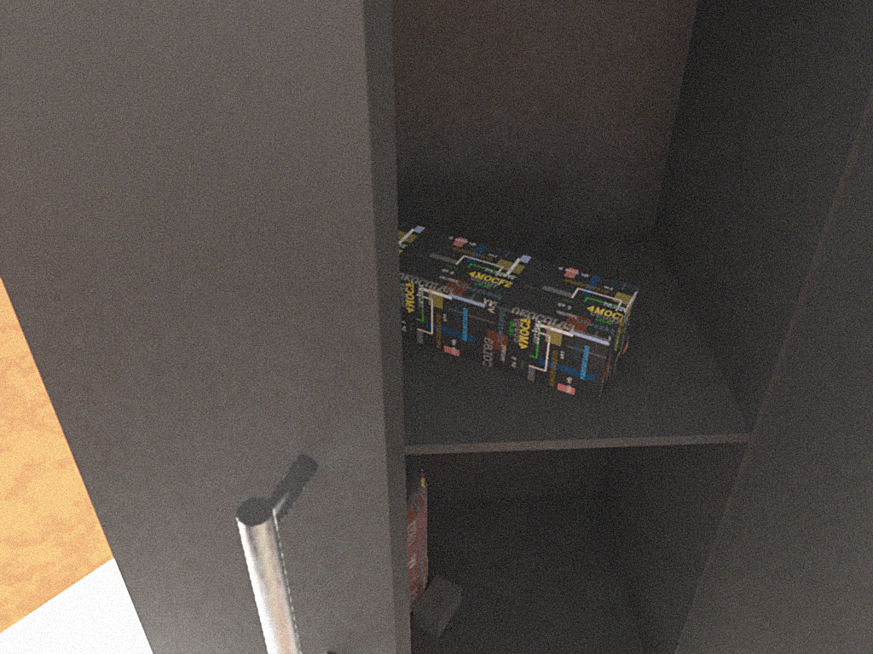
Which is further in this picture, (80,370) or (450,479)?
(450,479)

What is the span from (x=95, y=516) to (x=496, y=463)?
1060mm

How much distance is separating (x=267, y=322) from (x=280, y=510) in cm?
6.0

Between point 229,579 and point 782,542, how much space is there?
235 mm

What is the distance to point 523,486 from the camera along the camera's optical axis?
24.72 inches

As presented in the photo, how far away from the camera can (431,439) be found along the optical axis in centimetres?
35.4

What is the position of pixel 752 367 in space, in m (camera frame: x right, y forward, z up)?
(0.138, 0.354, -0.018)

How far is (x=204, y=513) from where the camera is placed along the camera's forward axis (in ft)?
1.023

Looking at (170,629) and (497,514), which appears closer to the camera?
(170,629)

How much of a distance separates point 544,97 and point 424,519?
267 millimetres

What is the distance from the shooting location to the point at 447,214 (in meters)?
0.473

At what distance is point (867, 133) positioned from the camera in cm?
26.9

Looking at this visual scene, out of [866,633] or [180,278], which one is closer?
[180,278]

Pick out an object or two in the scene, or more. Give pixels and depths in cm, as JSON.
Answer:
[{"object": "box", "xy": [513, 311], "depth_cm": 36.5}]

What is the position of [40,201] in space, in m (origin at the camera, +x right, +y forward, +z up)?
(-0.117, 0.240, 0.037)

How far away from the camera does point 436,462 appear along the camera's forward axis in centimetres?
60.6

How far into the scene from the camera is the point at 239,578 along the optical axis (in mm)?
333

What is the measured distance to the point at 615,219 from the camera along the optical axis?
0.481 metres
